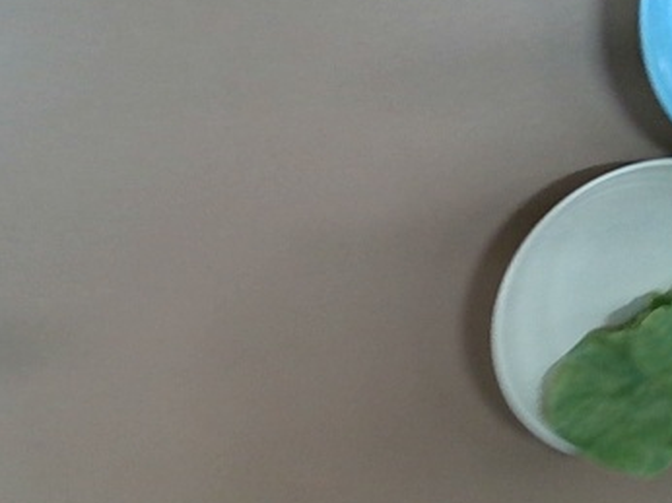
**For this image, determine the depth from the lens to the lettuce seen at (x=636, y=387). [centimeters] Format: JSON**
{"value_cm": 49.7}

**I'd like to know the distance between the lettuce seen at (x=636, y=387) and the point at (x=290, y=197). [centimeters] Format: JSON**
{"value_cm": 25.9}

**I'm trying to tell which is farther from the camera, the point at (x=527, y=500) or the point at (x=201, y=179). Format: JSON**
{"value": "point at (x=527, y=500)"}

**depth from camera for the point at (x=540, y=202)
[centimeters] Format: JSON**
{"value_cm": 47.0}

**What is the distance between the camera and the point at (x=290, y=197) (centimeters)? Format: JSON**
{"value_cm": 44.7}

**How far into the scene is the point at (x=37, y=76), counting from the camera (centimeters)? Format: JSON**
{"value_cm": 40.9}

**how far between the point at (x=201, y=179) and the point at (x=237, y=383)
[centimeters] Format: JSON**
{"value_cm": 13.1}

